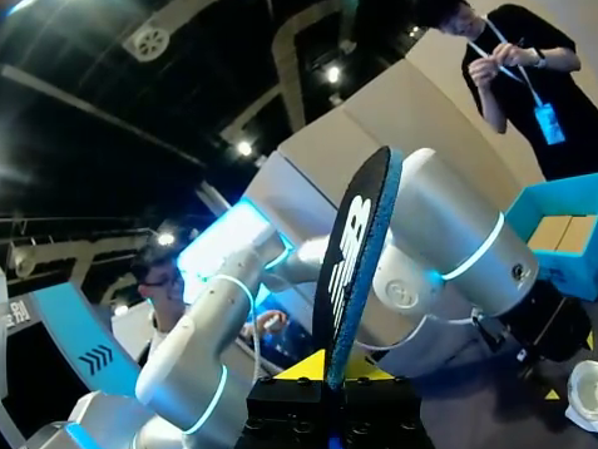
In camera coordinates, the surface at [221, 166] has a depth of 5.32m.
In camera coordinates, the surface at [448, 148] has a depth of 1.89m.
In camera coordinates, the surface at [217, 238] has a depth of 1.80m.
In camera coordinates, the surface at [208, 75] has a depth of 3.55m.
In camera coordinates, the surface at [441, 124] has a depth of 1.90m.
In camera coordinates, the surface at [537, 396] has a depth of 0.25m.
